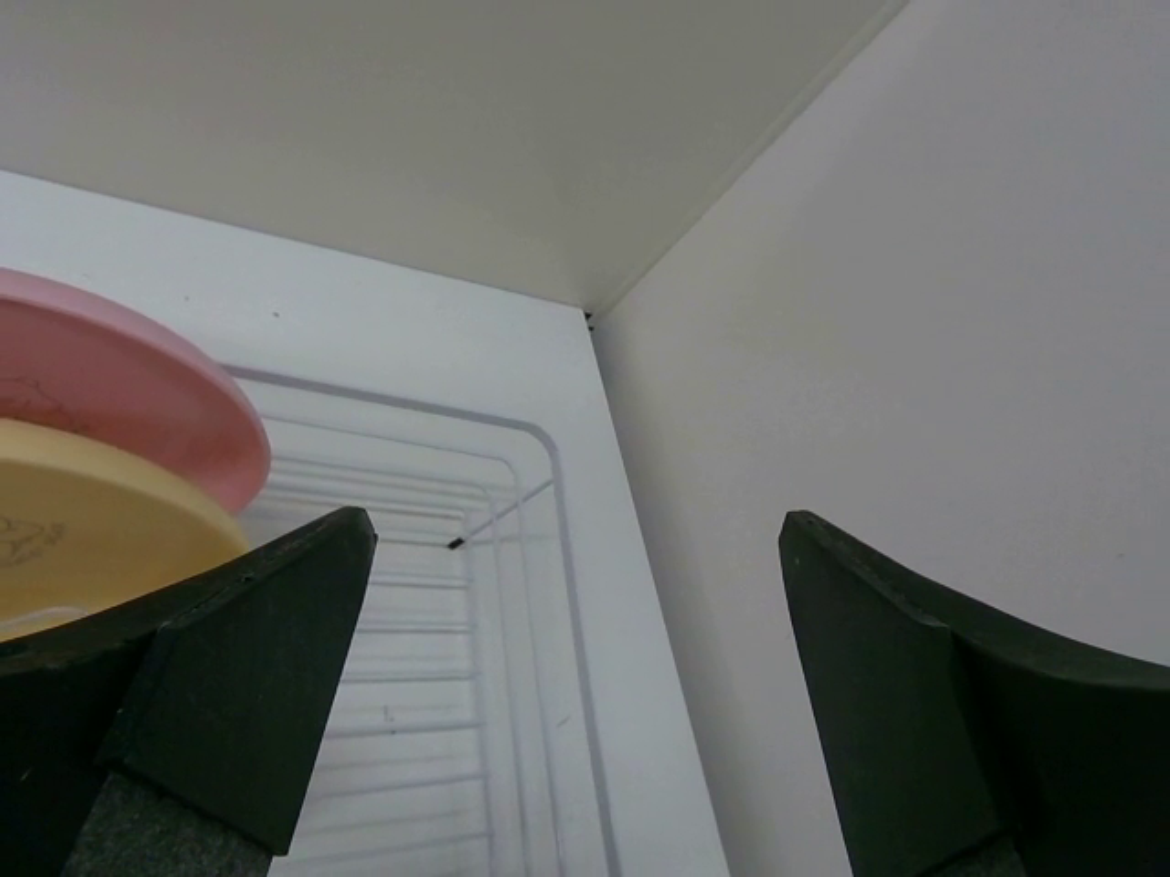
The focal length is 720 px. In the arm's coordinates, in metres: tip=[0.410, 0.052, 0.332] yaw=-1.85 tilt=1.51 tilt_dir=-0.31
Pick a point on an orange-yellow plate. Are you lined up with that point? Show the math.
Orange-yellow plate: at (103, 528)
Going straight down, the gripper lands at: (271, 777)
Error right in the picture ≈ -0.098 m
Error up in the picture ≈ 0.044 m
Picture right, in the arm's axes = (cos(yaw), sin(yaw)) = (cos(-1.85), sin(-1.85)) = (-0.276, -0.961)
Picture up, in the arm's axes = (-sin(yaw), cos(yaw)) = (0.961, -0.276)
Move = error right × picture right + error up × picture up = -0.098 × (-0.276, -0.961) + 0.044 × (0.961, -0.276) = (0.069, 0.082) m
Target = tip + move = (0.410, 0.052) + (0.069, 0.082) = (0.479, 0.134) m
Length of the move = √(0.069² + 0.082²) = 0.107 m
Lined up (within 0.02 m)? 0.107 ≥ 0.02, so no
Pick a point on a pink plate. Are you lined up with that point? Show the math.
Pink plate: at (95, 369)
Going straight down, the gripper lands at: (271, 777)
Error right in the picture ≈ -0.118 m
Error up in the picture ≈ 0.094 m
Picture right, in the arm's axes = (cos(yaw), sin(yaw)) = (cos(-1.85), sin(-1.85)) = (-0.276, -0.961)
Picture up, in the arm's axes = (-sin(yaw), cos(yaw)) = (0.961, -0.276)
Move = error right × picture right + error up × picture up = -0.118 × (-0.276, -0.961) + 0.094 × (0.961, -0.276) = (0.123, 0.087) m
Target = tip + move = (0.410, 0.052) + (0.123, 0.087) = (0.533, 0.139) m
Length of the move = √(0.123² + 0.087²) = 0.151 m
Lined up (within 0.02 m)? 0.151 ≥ 0.02, so no
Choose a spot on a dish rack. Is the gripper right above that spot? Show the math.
Dish rack: at (457, 768)
Going straight down, the gripper lands at: (271, 777)
Error right in the picture ≈ 0.102 m
Error up in the picture ≈ 0.017 m
Picture right, in the arm's axes = (cos(yaw), sin(yaw)) = (cos(-1.85), sin(-1.85)) = (-0.276, -0.961)
Picture up, in the arm's axes = (-sin(yaw), cos(yaw)) = (0.961, -0.276)
Move = error right × picture right + error up × picture up = 0.102 × (-0.276, -0.961) + 0.017 × (0.961, -0.276) = (-0.012, -0.103) m
Target = tip + move = (0.410, 0.052) + (-0.012, -0.103) = (0.398, -0.051) m
Length of the move = √((-0.012)² + (-0.103)²) = 0.104 m
Lined up (within 0.02 m)? 0.104 ≥ 0.02, so no
